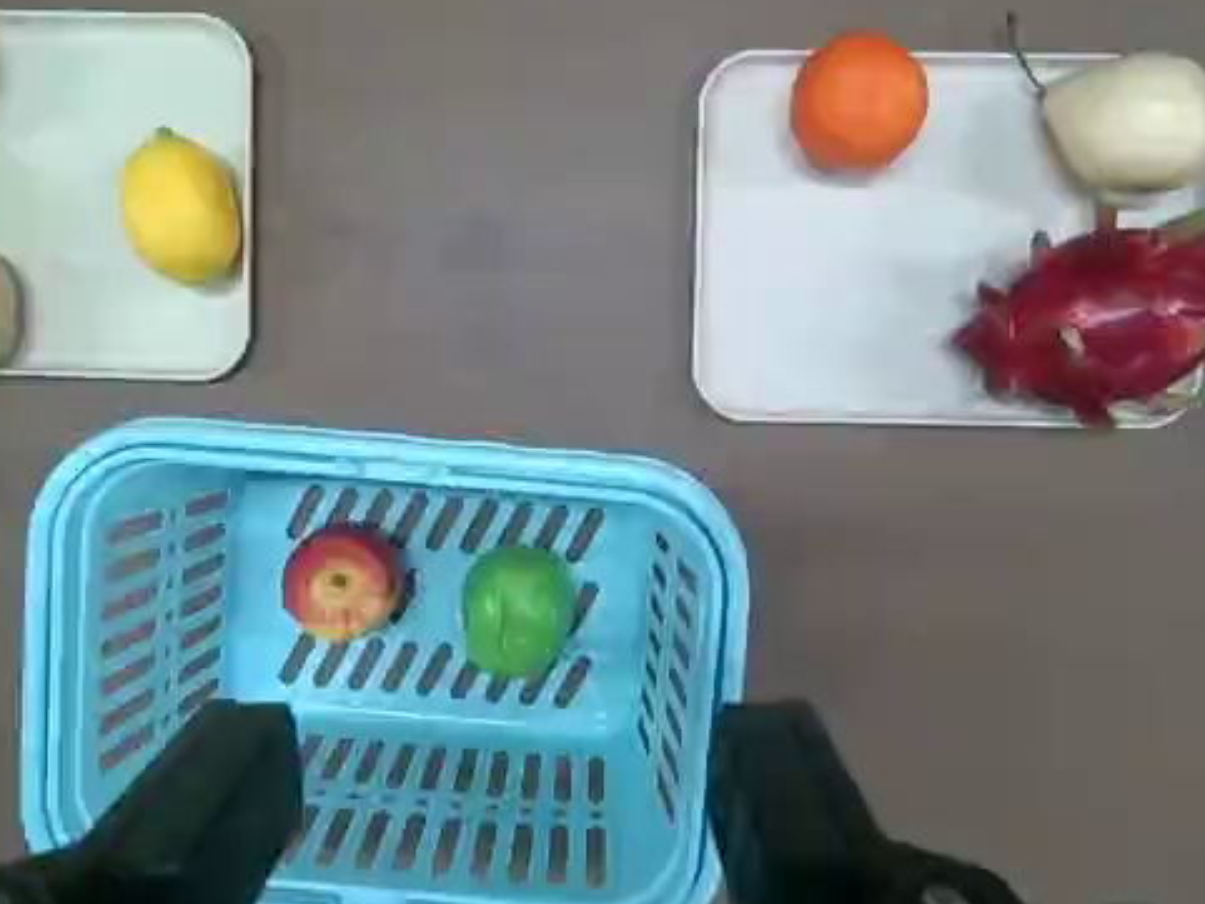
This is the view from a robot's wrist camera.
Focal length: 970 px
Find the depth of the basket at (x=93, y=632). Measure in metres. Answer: I'd estimate 0.454 metres.
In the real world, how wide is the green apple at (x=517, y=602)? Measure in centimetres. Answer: Probably around 6.6 centimetres.
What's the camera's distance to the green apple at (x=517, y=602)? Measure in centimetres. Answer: 53.2 centimetres from the camera.
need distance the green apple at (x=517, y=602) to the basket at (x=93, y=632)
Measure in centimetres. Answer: Around 21.0 centimetres, point to point.
